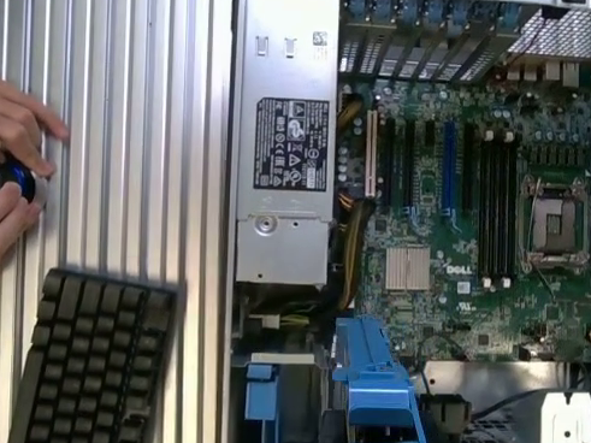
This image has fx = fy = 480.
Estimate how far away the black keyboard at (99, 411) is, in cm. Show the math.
Actual span: about 12.0 cm
Edges: (19, 392), (147, 423)
Apparent span = sqrt((147 - 19)^2 + (423 - 392)^2) = 132 px
Depth = focal length * actual span / apparent span = 480 * 12.0 / 132 = 43.6 cm
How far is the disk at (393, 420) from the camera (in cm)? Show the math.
Actual span: about 1.8 cm
Edges: (347, 426), (420, 418)
Apparent span = sqrt((420 - 347)^2 + (426 - 418)^2) = 73 px
Depth = focal length * actual span / apparent span = 480 * 1.8 / 73 = 11.8 cm
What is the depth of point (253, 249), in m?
0.327
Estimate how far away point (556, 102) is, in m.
0.499
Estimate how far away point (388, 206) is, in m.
0.483
